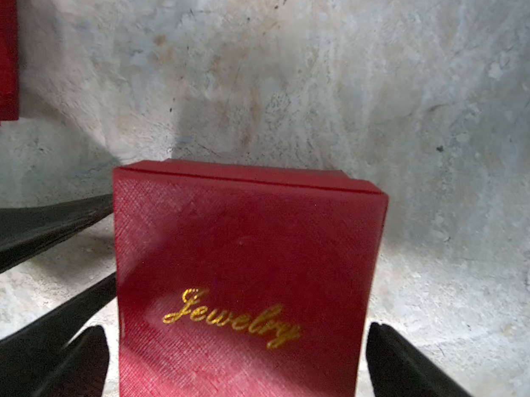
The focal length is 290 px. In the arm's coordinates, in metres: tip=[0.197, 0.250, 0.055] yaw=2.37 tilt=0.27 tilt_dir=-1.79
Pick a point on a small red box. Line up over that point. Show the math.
Small red box: at (244, 280)
Where the gripper would land: (233, 343)
Error right in the picture: about 0.003 m
Error up in the picture: about 0.023 m
Picture right, in the arm's axes = (cos(yaw), sin(yaw)) = (cos(2.37), sin(2.37)) = (-0.717, 0.697)
Picture up, in the arm's axes = (-sin(yaw), cos(yaw)) = (-0.697, -0.717)
Move = error right * picture right + error up * picture up = 0.003 * (-0.717, 0.697) + 0.023 * (-0.697, -0.717) = (-0.018, -0.014) m
New position = tip + move = (0.197, 0.250) + (-0.018, -0.014) = (0.179, 0.236) m
Distance to move = sqrt((-0.018)^2 + (-0.014)^2) = 0.023 m
Lined up to begin with (within 0.02 m)? 0.023 >= 0.02, so no
